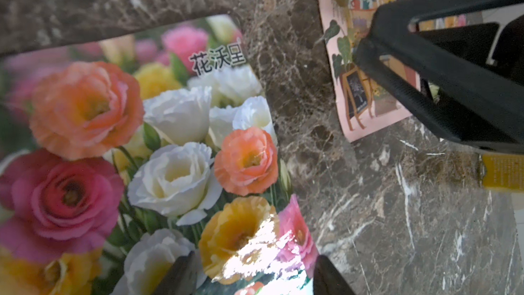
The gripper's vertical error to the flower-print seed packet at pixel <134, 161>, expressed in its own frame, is 4 cm up.
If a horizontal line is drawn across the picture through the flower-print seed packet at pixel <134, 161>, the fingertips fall below it.
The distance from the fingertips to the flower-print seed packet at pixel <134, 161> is 6 cm.
